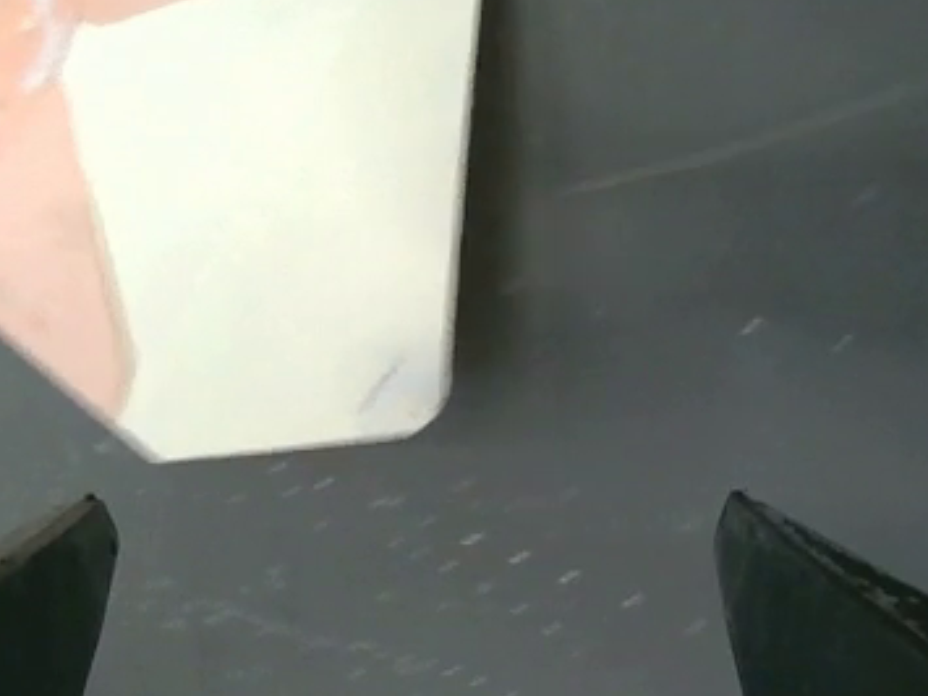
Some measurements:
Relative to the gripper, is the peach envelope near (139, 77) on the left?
Yes.

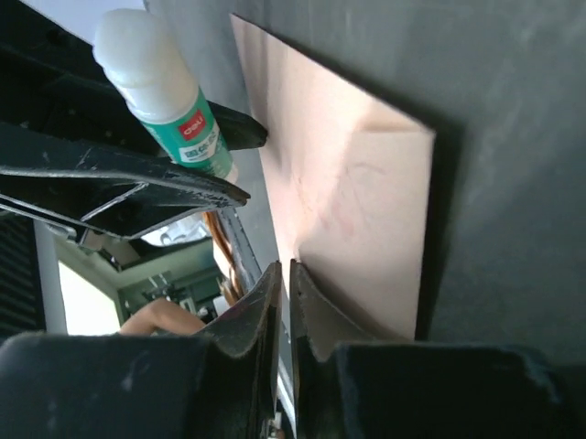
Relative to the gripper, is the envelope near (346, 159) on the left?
No.

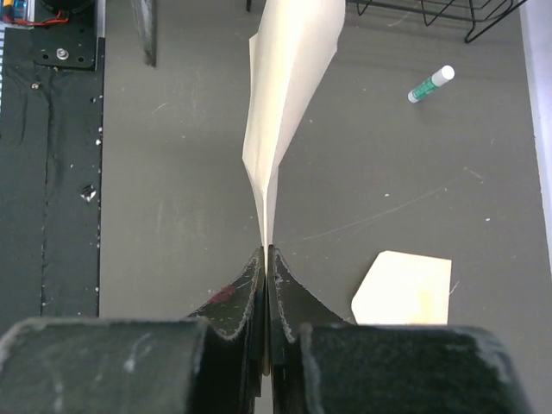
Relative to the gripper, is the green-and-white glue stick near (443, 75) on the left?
No.

